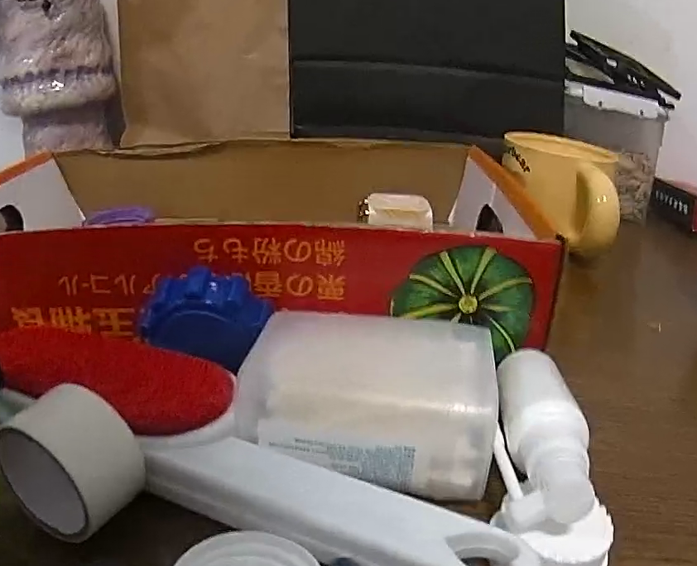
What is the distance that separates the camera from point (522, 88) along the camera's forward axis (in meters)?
0.540

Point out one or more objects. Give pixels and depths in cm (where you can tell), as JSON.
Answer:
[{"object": "black bag", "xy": [424, 4], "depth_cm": 52.9}, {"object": "clear box", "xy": [370, 405]}, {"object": "blue knob", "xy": [204, 318], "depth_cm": 22.7}, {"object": "yellow mug", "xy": [569, 190], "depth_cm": 43.9}, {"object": "small white bottle", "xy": [548, 430], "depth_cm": 18.0}, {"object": "brown paper bag", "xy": [200, 41], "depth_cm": 61.0}]

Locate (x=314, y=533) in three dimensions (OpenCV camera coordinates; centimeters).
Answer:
(-0.8, 6.8, 15.9)

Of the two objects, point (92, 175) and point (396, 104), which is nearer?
point (92, 175)

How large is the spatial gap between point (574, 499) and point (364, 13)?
1.628 ft

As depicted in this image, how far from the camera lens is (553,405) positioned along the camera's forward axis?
0.189 metres

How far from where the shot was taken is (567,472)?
0.163 metres

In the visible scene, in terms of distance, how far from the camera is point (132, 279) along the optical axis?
24.7cm

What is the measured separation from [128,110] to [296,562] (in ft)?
2.103

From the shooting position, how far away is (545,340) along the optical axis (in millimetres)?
253

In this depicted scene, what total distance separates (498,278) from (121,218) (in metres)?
0.287

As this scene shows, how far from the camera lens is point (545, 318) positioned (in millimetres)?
248

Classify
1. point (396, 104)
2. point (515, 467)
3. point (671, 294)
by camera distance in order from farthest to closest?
point (396, 104) > point (671, 294) > point (515, 467)

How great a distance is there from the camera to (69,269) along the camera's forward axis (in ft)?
0.805

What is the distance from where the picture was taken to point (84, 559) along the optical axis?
160mm

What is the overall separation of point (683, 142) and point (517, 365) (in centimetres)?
56.8

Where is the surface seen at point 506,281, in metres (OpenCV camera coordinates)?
(0.063, -0.002, 0.242)

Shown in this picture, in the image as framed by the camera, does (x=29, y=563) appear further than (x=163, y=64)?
No
